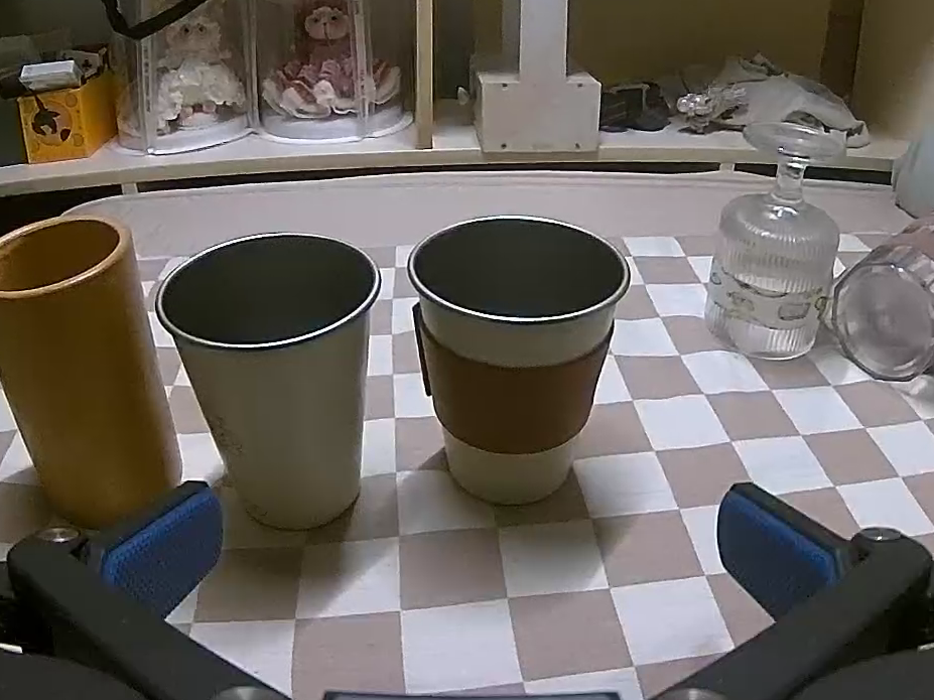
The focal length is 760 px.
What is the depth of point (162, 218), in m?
0.683
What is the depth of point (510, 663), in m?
0.246
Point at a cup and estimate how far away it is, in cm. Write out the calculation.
Position in the image: (267, 321)
Edge pixels: (245, 509), (274, 234)
Apparent span = √((274 − 245)² + (509 − 234)²) = 277 px
Actual span ≈ 11.5 cm
Depth = focal length × actual span / apparent span = 760 × 11.5 / 277 = 31.6 cm
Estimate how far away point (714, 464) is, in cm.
33.8
